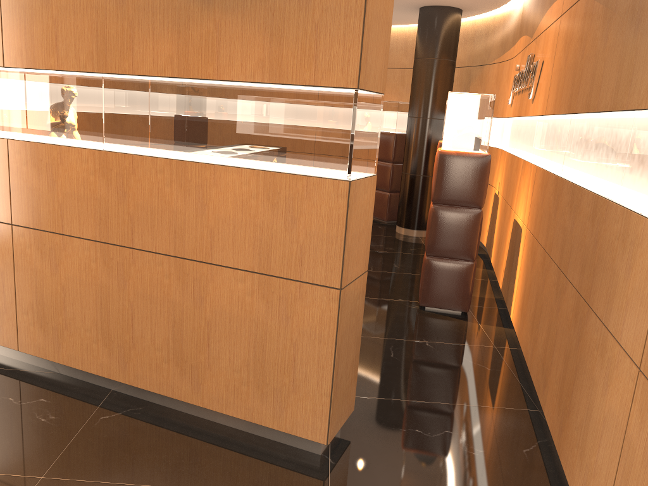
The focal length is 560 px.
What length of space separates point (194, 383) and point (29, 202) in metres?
1.46

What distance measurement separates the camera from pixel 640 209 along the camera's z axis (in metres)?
2.21

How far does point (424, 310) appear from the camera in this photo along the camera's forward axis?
5292mm

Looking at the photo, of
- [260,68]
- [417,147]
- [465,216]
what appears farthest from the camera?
[417,147]

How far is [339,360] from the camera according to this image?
2.80m

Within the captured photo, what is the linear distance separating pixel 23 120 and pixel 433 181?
3.27 metres

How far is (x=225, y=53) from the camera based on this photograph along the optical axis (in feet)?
8.72

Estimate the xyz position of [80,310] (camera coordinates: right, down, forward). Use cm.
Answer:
(-145, 40, 333)

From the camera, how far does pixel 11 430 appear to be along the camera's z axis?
2.94 metres

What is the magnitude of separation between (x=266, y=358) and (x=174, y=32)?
5.53ft

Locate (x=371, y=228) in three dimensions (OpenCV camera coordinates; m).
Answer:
(0.25, -0.08, 2.95)

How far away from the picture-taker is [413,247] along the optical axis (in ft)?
25.8

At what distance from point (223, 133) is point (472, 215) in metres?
2.92

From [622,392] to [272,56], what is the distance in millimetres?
2026

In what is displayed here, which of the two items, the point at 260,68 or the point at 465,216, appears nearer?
the point at 260,68

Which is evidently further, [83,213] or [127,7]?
[83,213]

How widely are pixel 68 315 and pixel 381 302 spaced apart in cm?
293

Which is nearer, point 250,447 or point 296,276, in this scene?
point 296,276

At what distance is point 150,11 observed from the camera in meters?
2.77

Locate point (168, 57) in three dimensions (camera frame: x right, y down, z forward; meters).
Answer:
(-0.77, -0.92, 2.78)

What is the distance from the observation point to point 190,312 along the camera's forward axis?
3018 millimetres

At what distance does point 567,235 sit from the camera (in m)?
3.29

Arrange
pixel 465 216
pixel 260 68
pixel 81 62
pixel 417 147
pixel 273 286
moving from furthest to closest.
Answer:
1. pixel 417 147
2. pixel 465 216
3. pixel 81 62
4. pixel 273 286
5. pixel 260 68
